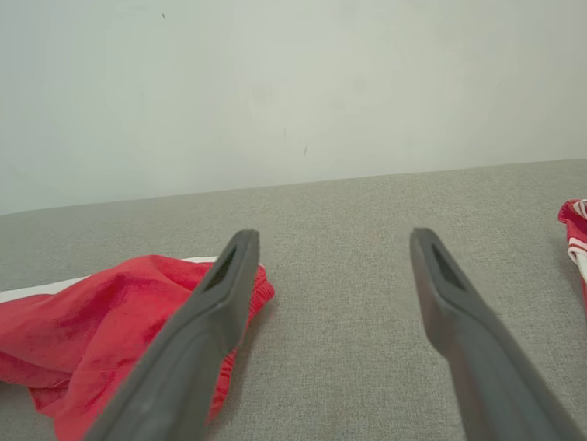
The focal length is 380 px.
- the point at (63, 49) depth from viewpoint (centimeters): 66.2
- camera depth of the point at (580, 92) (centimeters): 53.2
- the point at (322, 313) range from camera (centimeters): 29.1
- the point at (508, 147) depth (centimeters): 59.2
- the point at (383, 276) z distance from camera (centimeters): 31.1
